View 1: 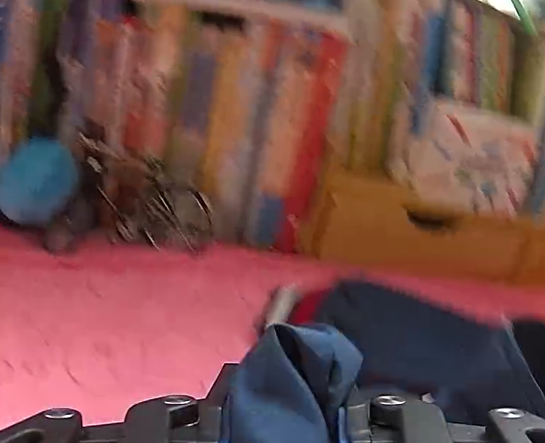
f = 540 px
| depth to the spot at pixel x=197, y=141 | 20 inches |
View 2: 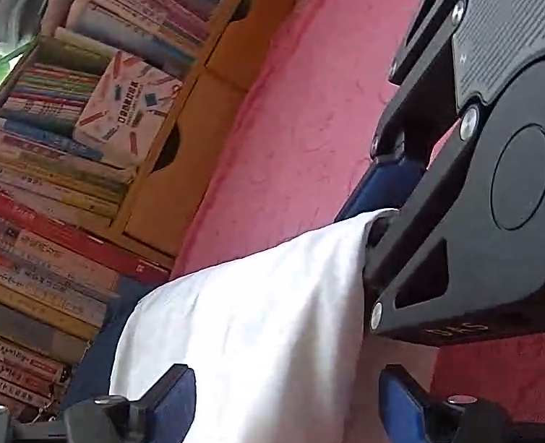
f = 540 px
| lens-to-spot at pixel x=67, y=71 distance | 25 inches |
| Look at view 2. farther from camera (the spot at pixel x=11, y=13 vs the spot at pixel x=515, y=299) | the spot at pixel x=11, y=13 |
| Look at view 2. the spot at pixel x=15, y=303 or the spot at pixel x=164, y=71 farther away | the spot at pixel x=164, y=71 |
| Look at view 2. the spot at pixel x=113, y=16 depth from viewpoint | 25 inches |
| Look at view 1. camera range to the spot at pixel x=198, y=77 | 19 inches |
